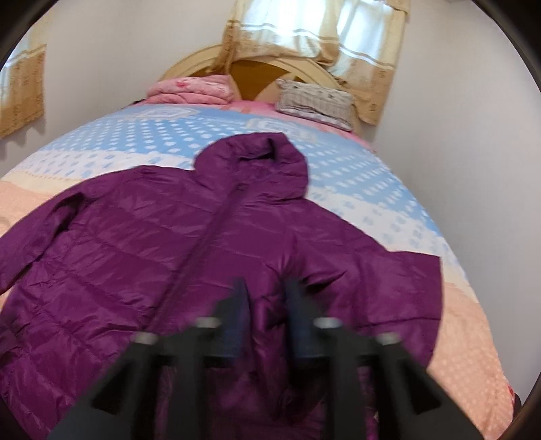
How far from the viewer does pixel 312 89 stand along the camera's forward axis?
4.018 feet

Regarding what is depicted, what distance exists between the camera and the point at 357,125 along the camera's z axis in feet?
4.621

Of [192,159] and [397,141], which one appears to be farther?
[397,141]

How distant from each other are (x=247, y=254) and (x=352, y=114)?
5.322 feet

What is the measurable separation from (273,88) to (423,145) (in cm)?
140.4

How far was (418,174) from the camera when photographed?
1.429 m

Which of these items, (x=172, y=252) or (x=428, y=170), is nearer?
(x=172, y=252)

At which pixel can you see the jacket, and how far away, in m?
(151, 243), 0.211 m

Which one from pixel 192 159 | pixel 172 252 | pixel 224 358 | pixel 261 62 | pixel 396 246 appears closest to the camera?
pixel 224 358

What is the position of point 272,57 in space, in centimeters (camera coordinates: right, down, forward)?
(6.1, -132.5, 117.3)

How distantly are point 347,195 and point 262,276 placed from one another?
0.337 metres

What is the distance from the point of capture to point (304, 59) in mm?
1158

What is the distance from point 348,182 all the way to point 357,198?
8.5cm

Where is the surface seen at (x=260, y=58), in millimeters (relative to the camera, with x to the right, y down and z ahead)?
(-30, -1329, 1182)

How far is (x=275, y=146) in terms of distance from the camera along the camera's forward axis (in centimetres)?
44.0

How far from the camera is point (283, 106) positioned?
1205mm

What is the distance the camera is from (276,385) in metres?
0.127

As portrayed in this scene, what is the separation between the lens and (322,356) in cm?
6.3
